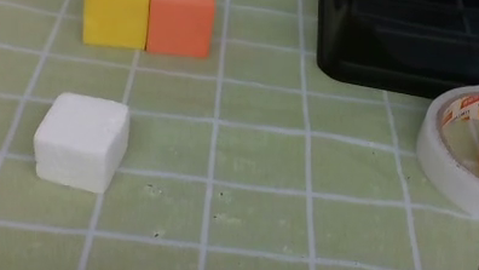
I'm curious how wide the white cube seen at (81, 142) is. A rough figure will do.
roughly 0.04 meters
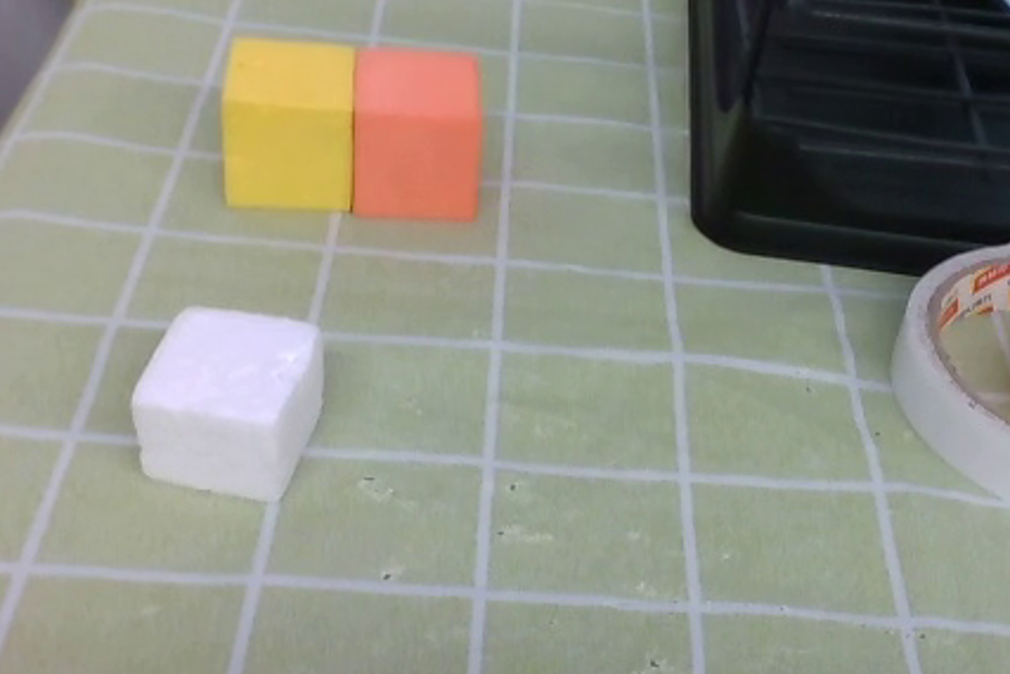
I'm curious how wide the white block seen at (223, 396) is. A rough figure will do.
roughly 0.04 meters
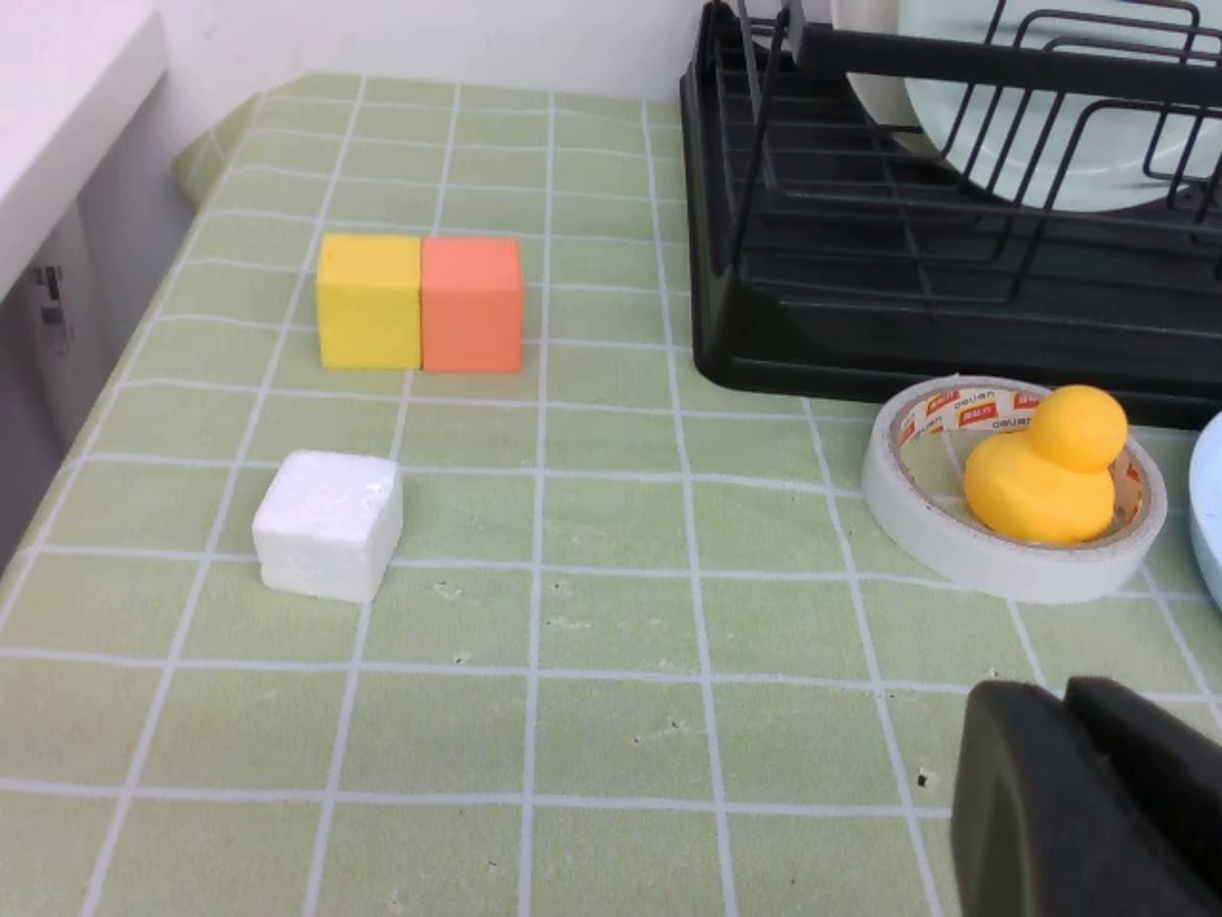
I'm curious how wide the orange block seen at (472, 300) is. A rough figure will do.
roughly 0.04 meters
